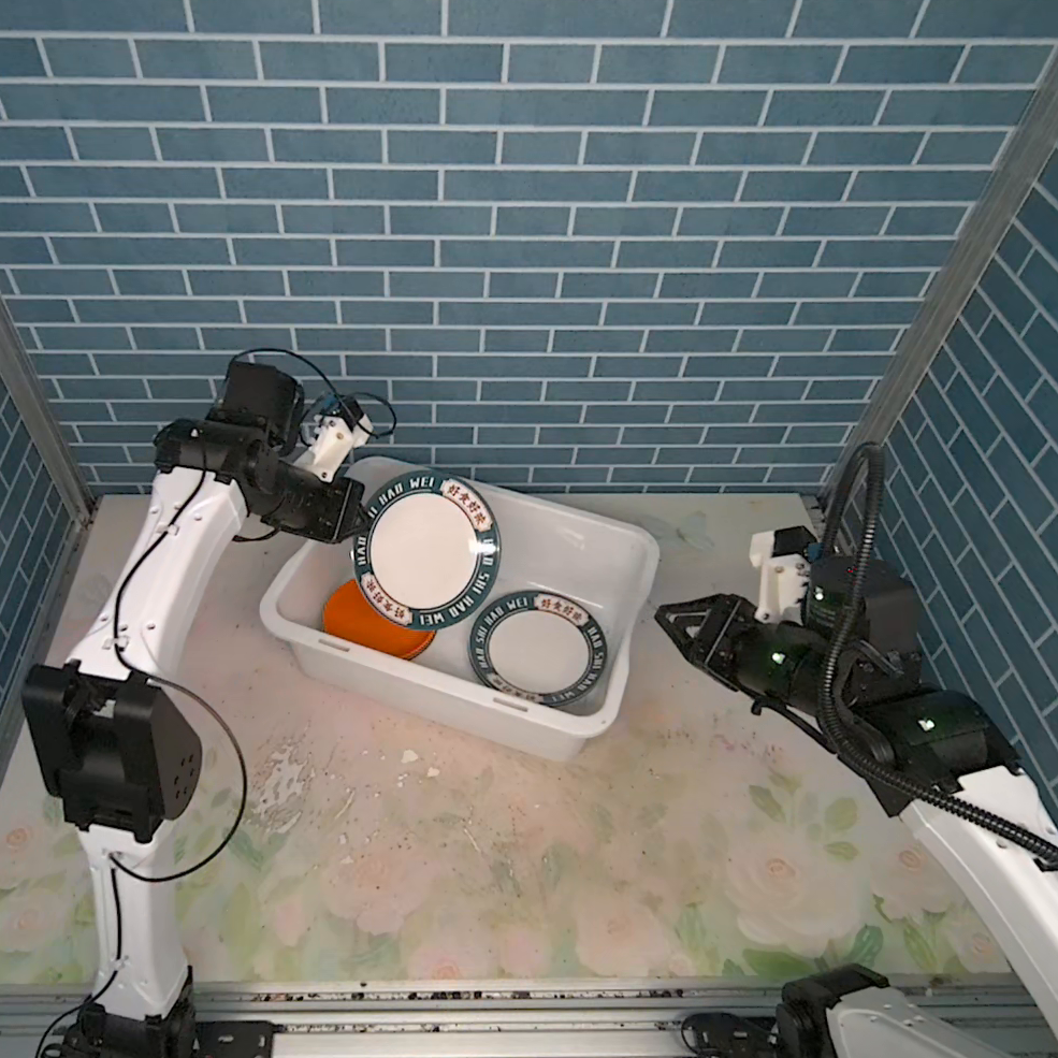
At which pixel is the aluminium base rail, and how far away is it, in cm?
(350, 1056), 76.5 cm
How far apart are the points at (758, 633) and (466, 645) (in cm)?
46.4
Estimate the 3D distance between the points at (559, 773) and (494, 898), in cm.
16.7
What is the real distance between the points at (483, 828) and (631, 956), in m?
0.199
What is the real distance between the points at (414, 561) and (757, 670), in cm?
59.6
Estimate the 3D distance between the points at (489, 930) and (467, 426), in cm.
67.7
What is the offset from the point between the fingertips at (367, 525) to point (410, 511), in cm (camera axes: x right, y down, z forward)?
4.7, -1.6, 1.2
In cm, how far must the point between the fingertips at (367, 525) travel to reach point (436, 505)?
8.7
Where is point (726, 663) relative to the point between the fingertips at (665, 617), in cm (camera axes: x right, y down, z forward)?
2.2, 3.3, -9.6
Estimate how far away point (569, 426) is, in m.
1.165
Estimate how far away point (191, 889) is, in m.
0.860
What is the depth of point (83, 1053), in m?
0.750
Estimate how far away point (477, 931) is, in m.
0.837
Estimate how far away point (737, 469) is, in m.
1.226
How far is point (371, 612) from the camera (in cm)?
87.0
